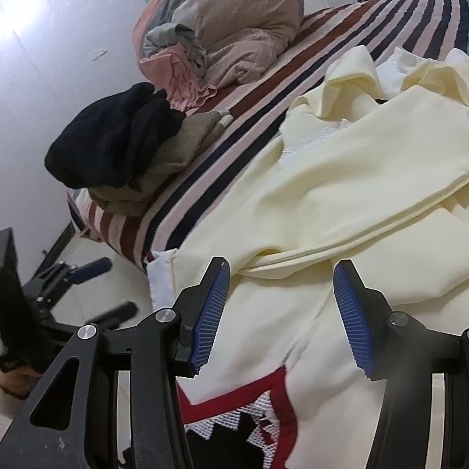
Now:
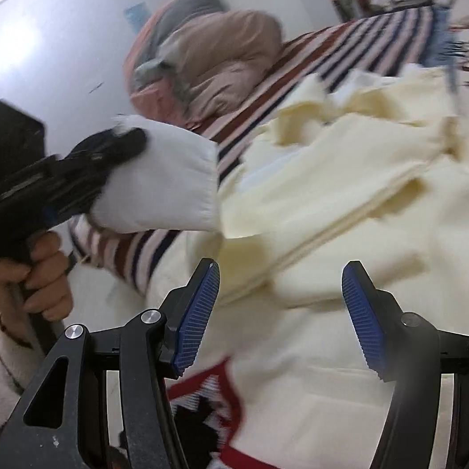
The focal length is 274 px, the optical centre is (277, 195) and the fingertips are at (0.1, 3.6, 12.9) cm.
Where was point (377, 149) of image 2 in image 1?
[452, 131]
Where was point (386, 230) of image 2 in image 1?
[461, 224]
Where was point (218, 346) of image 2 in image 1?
[266, 355]
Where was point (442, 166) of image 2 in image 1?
out of view
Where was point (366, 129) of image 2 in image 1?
[437, 108]
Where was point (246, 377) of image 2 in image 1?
[305, 393]
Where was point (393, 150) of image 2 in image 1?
out of view
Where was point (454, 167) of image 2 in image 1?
out of view
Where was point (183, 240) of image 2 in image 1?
[207, 223]
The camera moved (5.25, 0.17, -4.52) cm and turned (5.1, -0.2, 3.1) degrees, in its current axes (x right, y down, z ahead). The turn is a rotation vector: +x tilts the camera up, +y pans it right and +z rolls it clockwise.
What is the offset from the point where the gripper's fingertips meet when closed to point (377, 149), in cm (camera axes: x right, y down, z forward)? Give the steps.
In image 1: (452, 131)
Lens distortion: too large to triangulate
Depth ≈ 28.3 cm
Right of the camera ≈ 11.0 cm
Down from the camera ≈ -5.1 cm
Offset = (right, down, depth) - fingertips = (11.0, -5.1, 28.3) - (0.1, 3.6, 12.9) = (10.9, -8.7, 15.4) cm
Is that point where the fingertips would close? no
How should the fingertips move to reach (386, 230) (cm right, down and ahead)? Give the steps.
In image 1: (461, 224)
Lens distortion: too large to triangulate
Depth ≈ 21.3 cm
Right of the camera ≈ 9.0 cm
Down from the camera ≈ 2.9 cm
Offset = (right, down, depth) - fingertips = (9.0, 2.9, 21.3) - (0.1, 3.6, 12.9) = (8.9, -0.7, 8.4) cm
Is that point where the fingertips would close? no
